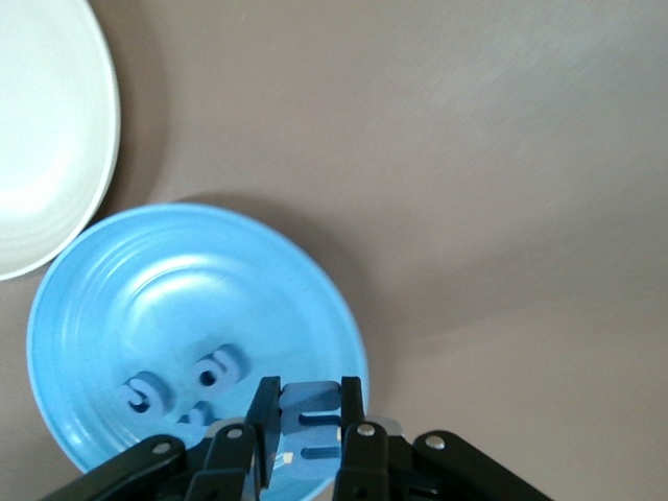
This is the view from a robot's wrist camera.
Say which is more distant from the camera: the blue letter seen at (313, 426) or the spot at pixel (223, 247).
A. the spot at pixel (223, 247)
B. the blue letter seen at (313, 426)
A
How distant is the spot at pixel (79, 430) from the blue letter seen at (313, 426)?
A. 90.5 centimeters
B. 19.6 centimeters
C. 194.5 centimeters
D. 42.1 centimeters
B
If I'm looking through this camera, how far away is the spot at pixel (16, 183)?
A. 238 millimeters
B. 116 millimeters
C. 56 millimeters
A
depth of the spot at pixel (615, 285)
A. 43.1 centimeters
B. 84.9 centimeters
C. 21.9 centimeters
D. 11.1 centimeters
C
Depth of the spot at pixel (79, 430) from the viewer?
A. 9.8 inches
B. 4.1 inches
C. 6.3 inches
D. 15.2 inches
A
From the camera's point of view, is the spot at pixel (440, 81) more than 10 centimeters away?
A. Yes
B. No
A
